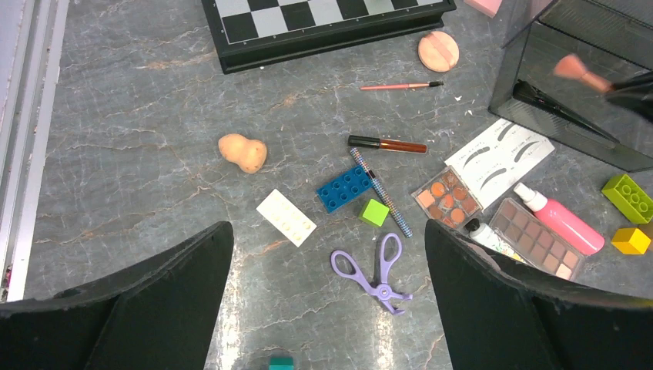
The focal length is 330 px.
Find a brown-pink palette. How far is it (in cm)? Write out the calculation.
Pixel: (535, 237)
Edges: (497, 212), (575, 273)
Span in pixels = √((575 - 497)² + (273 - 212)²) = 99 px
Actual span ≈ 12.9 cm
Depth = focal length · actual span / span in pixels = 330 · 12.9 / 99 = 43.0 cm
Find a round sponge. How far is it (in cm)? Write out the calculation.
Pixel: (438, 52)
Edges: (438, 31), (438, 72)
Span in pixels = 72 - 31 = 41 px
Actual span ≈ 5.9 cm
Depth = focal length · actual span / span in pixels = 330 · 5.9 / 41 = 47.5 cm
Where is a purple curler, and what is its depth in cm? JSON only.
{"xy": [383, 291], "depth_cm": 37.5}
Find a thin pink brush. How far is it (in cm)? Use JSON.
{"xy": [400, 85], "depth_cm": 44.1}
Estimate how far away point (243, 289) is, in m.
0.37
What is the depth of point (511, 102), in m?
0.42
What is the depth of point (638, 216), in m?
0.44
